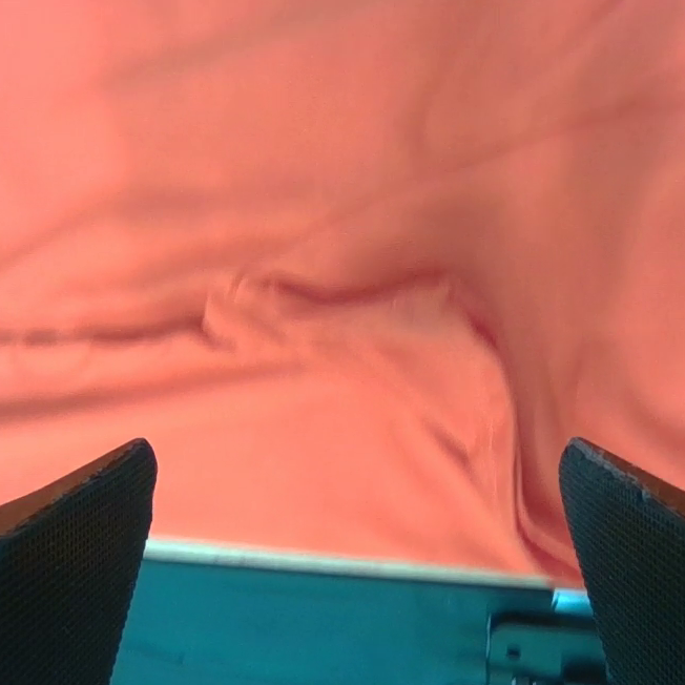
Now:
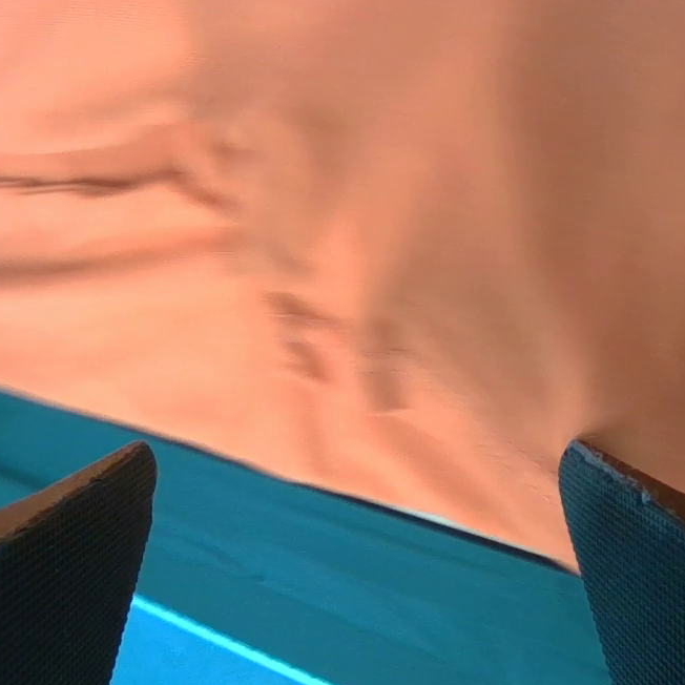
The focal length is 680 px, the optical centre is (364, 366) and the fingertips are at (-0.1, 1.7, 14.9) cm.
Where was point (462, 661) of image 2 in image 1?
[357, 679]
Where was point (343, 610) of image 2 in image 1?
[255, 667]
